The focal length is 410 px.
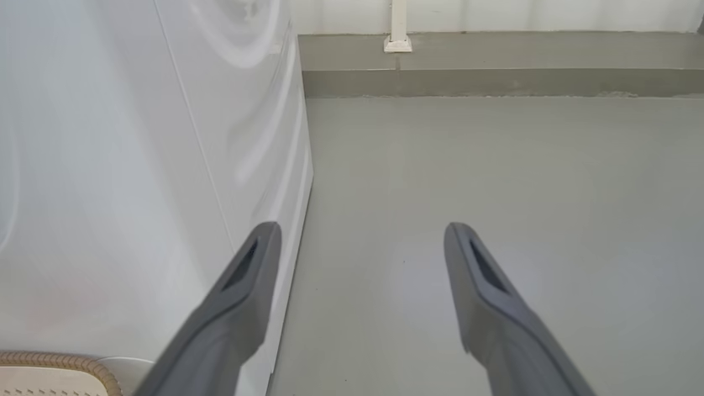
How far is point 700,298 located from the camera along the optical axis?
1.888 feet

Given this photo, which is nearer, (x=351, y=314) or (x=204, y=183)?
(x=204, y=183)

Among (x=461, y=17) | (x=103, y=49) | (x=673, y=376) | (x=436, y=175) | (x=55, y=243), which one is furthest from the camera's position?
(x=461, y=17)

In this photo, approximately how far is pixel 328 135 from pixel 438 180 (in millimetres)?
286

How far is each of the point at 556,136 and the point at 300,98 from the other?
59.3 centimetres

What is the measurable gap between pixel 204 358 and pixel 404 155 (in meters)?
0.83

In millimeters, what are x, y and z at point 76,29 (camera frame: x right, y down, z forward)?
(-127, -78, 186)

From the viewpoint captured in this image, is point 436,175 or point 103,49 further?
point 436,175

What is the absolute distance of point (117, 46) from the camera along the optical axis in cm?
19.7

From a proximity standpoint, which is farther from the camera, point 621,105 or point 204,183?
point 621,105

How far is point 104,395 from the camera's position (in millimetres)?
378

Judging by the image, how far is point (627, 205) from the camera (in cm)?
73.1

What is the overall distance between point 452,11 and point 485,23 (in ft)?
0.35

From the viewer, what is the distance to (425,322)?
565 millimetres

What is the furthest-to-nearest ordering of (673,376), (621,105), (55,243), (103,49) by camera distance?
(621,105)
(673,376)
(55,243)
(103,49)

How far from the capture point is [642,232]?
2.224 feet

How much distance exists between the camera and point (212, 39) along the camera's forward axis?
307 mm

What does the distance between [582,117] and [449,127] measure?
32.2 cm

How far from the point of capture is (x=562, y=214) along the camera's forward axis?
72.1cm

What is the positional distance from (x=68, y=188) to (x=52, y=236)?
54mm

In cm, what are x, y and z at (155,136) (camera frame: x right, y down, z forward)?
(-11.2, -3.5, 23.3)

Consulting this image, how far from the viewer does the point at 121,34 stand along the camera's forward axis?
19.9 centimetres

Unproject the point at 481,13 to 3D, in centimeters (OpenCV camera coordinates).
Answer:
(37.5, -53.6, 119.0)
